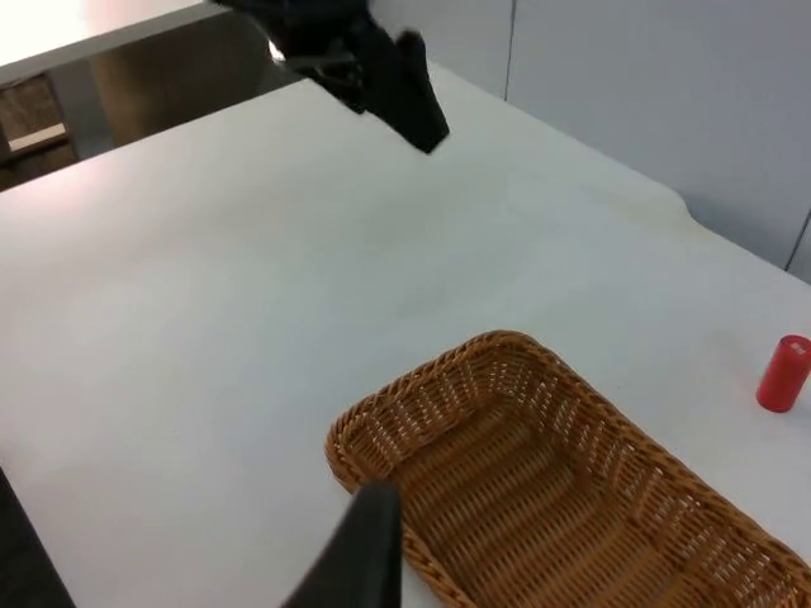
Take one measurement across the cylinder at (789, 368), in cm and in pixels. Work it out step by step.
True size ≈ 6.7 cm
Edge pixels: (769, 409), (805, 337)
Size in the image = √((805 - 769)² + (409 - 337)²) = 80 px
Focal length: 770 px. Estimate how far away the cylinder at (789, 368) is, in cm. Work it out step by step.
Distance from the camera = focal length · true size / size in the image = 770 · 6.7 / 80 = 64.5 cm
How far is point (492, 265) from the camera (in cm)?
76.4
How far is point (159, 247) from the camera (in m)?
0.778
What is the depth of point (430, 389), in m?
0.574
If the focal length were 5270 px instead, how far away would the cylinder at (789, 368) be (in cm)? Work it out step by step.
Distance from the camera = focal length · true size / size in the image = 5270 · 6.7 / 80 = 441.4 cm
